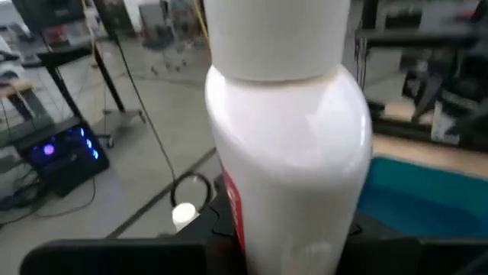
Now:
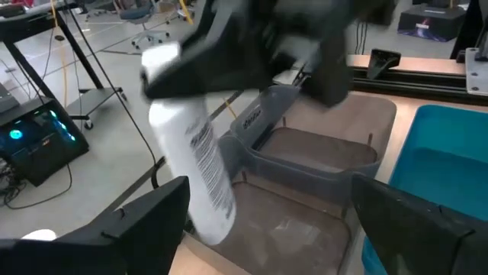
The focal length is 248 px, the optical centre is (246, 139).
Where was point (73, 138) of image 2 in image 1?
[97, 155]
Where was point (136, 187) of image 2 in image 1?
[154, 203]
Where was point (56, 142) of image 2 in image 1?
[82, 158]
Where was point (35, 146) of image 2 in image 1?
[64, 161]
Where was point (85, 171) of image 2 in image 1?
[106, 186]
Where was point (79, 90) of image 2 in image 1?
[104, 111]
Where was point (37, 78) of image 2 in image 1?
[71, 101]
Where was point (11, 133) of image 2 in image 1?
[45, 148]
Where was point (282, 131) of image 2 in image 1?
hidden
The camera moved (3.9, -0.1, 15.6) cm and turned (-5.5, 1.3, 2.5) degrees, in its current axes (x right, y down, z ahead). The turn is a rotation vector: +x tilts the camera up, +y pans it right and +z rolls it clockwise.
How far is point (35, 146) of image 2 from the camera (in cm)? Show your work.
Match in image 1: (64, 161)
Lens distortion: small
With the camera's turn undone = (64, 161) rotated by (5.5, -1.3, -2.5) degrees = (57, 145)
Parallax in x = 57 - 35 = 22 px
Pixels from centre = 57 - 246 = -189 px
Depth = (focal length * move right - pixels from centre * move ahead) / parallax = (248 * 3.9 - (-189) * 15.6) / 22 = (967.2 - (-2948.4)) / 22 = 3915.6 / 22 = 178.0 cm
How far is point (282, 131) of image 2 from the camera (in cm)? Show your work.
Match in image 1: hidden, so can't triangulate
Estimated depth: about 45.0 cm
